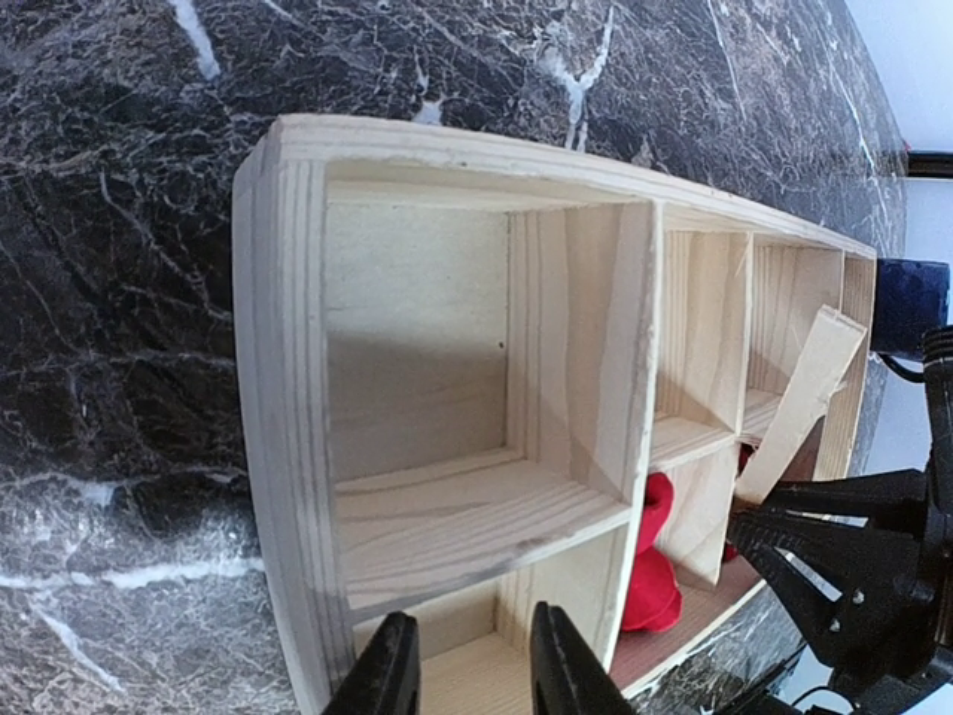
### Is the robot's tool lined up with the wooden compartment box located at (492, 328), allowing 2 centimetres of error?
No

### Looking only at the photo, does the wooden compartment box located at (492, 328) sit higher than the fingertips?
Yes.

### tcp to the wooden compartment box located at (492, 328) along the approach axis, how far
Roughly 75 millimetres.

